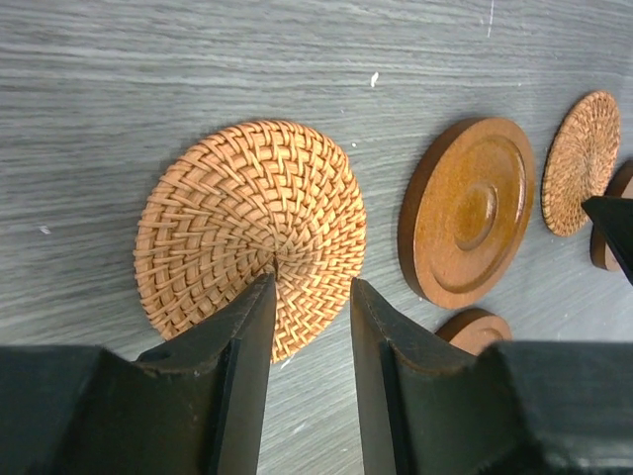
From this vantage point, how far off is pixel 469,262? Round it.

23 cm

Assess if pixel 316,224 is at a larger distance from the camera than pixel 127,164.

yes

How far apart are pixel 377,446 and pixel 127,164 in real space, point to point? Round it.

10 cm

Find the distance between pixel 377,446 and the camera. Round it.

8 cm

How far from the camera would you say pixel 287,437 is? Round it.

19 cm

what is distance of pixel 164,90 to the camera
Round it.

12 cm

